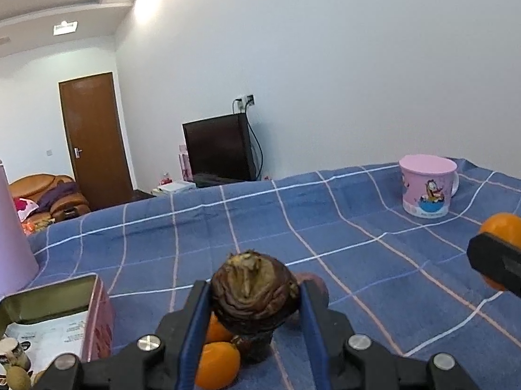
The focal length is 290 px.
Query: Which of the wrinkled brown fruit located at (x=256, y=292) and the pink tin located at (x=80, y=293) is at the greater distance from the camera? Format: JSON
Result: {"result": "pink tin"}
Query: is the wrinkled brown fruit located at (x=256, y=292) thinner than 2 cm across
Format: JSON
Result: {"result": false}
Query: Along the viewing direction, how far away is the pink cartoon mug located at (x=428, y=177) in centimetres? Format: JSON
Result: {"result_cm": 37.4}
